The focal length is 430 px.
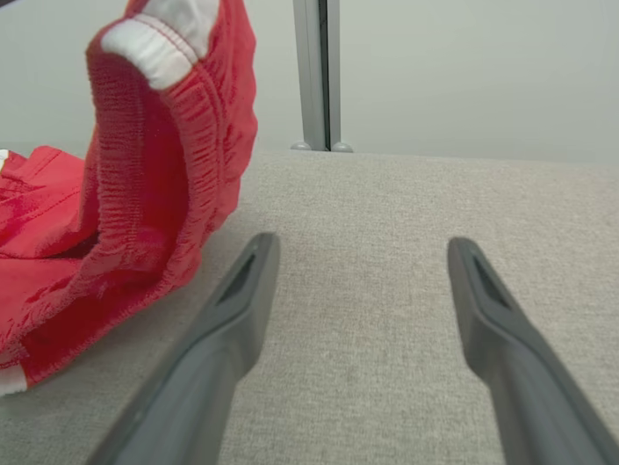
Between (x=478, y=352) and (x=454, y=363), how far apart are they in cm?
13.9

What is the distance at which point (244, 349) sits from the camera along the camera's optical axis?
0.087 metres

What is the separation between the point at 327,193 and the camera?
13.95 inches

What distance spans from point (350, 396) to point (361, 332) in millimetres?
38

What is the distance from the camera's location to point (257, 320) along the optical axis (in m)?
0.090

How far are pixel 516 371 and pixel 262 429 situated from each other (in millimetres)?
148

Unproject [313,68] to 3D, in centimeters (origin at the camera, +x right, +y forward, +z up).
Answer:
(0.6, 68.2, 26.1)

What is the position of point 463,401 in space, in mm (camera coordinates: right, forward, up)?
(71, 192, -78)

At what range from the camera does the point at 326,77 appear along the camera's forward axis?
2.271 ft

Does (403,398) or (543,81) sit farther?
(543,81)

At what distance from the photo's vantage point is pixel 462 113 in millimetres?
663

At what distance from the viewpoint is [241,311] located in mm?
86

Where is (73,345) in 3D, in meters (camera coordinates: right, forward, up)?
(-0.108, 0.214, -0.052)

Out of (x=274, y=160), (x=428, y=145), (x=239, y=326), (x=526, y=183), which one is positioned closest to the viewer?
(x=239, y=326)

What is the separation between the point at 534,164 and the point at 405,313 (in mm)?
258

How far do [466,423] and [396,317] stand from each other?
66 mm

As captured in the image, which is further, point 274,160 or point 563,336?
point 274,160

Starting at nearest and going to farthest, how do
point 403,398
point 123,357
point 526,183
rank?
1. point 403,398
2. point 123,357
3. point 526,183

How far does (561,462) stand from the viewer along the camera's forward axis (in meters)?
0.056

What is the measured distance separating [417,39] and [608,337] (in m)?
0.535

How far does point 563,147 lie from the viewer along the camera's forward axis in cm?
64.9

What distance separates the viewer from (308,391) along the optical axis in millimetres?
203

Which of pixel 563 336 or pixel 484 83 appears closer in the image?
pixel 563 336
